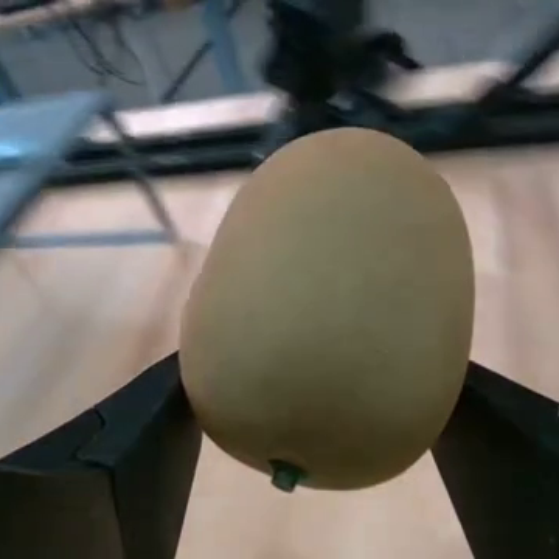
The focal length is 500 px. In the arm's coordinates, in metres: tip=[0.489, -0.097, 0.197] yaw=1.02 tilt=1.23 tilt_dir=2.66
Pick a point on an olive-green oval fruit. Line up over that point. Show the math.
Olive-green oval fruit: at (329, 308)
Where the gripper would land: (314, 372)
Gap right in the picture ~ 0.006 m
Gap up in the picture ~ -0.017 m (measured in the arm's xy plane; from this camera angle, the point appears above the landing spot)
Picture right, in the arm's axes = (cos(yaw), sin(yaw)) = (cos(1.02), sin(1.02)) = (0.523, 0.852)
Picture up, in the arm's axes = (-sin(yaw), cos(yaw)) = (-0.852, 0.523)
Move = gap right * picture right + gap up * picture up = 0.006 * (0.523, 0.852) + (-0.017) * (-0.852, 0.523) = (0.018, -0.004) m
Goal = tip + move = (0.489, -0.097) + (0.018, -0.004) = (0.507, -0.101) m
Length of the move = sqrt(0.018**2 + (-0.004)**2) = 0.018 m
Lined up to begin with (within 0.02 m)? 0.018 < 0.02, so yes
